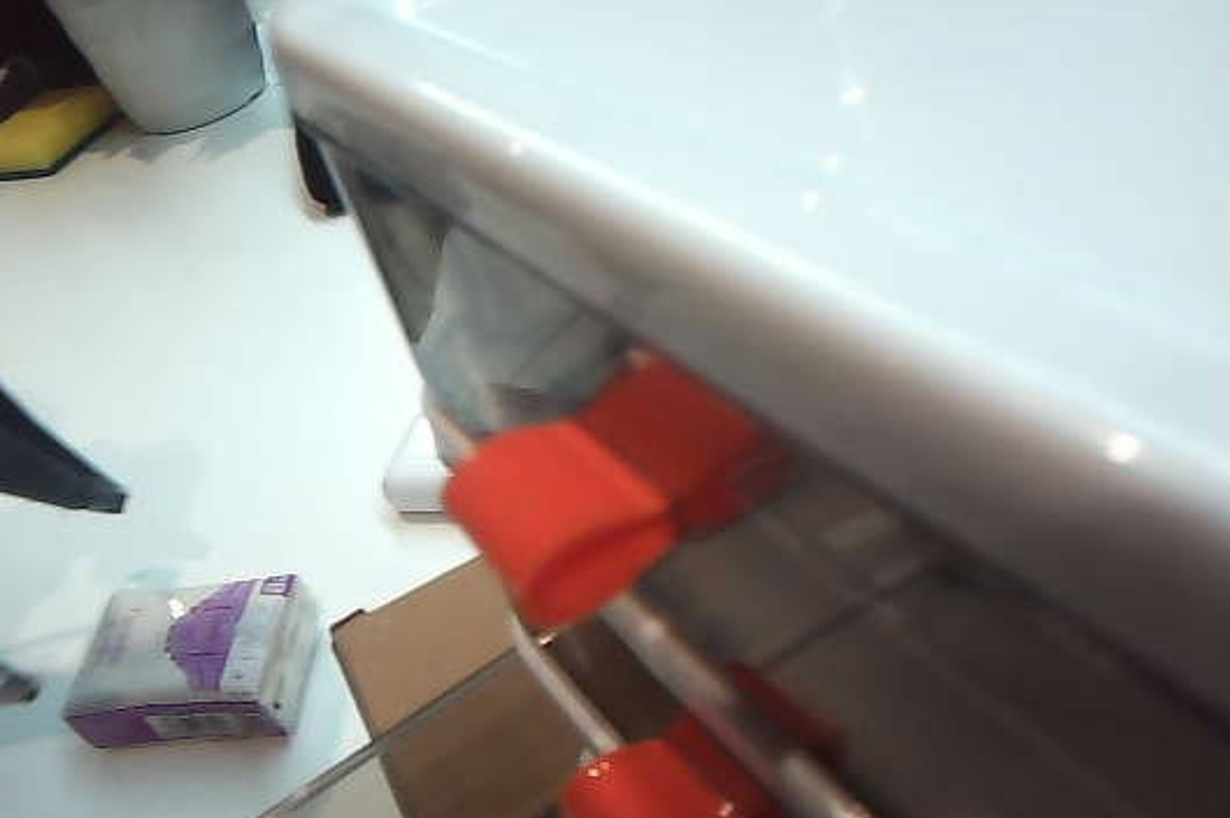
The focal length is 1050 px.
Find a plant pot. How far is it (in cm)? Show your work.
Pixel: (163, 29)
Endpoints: (90, 63), (247, 12)
Size in the image = √((247 - 90)² + (63 - 12)²) = 165 px
Real size ≈ 12.7 cm
Depth = focal length × real size / size in the image = 1050 × 12.7 / 165 = 80.8 cm
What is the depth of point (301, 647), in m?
0.371
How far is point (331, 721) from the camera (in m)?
0.362
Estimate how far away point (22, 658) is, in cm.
42.6
